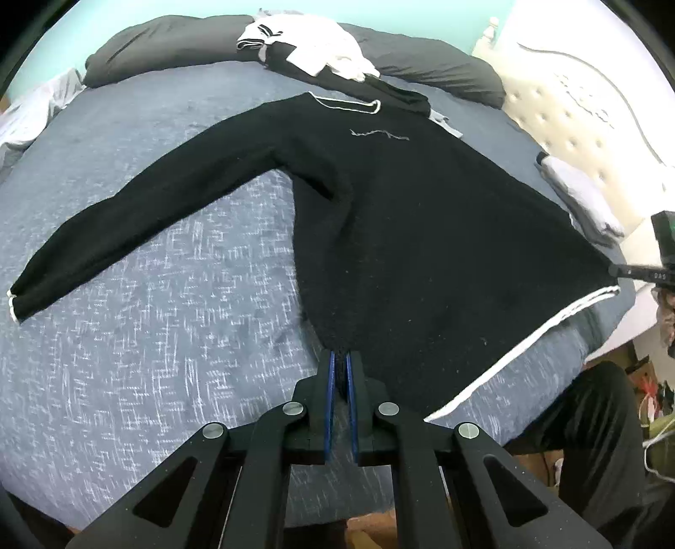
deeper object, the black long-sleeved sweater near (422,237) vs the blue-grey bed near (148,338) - the black long-sleeved sweater
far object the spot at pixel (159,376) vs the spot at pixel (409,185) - the spot at pixel (409,185)
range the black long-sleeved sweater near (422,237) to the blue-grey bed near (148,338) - 309 mm
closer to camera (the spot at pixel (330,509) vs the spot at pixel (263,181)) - the spot at pixel (330,509)
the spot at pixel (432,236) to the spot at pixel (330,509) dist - 308 mm
